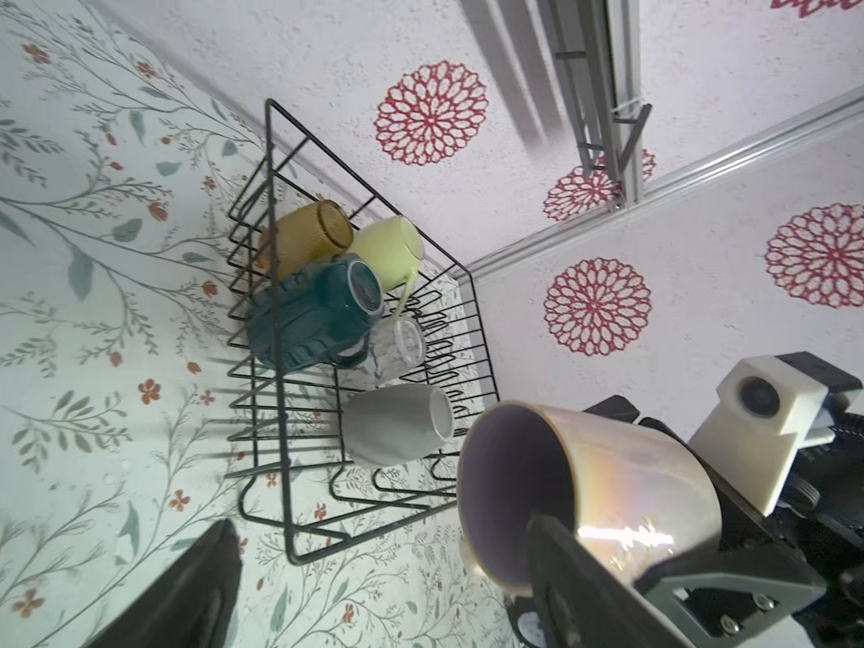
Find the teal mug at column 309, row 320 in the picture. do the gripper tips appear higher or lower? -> lower
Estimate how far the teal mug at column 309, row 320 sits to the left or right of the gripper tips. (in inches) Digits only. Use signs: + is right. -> -2.6
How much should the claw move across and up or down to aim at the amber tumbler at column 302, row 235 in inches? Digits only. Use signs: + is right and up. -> [-3.3, 0.2]
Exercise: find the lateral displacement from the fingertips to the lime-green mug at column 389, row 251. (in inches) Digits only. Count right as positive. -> -0.2
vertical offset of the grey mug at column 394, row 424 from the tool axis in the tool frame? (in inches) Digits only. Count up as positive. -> -6.1
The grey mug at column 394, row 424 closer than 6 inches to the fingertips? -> no
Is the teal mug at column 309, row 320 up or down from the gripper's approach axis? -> down
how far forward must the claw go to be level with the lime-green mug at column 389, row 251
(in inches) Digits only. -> 13.7
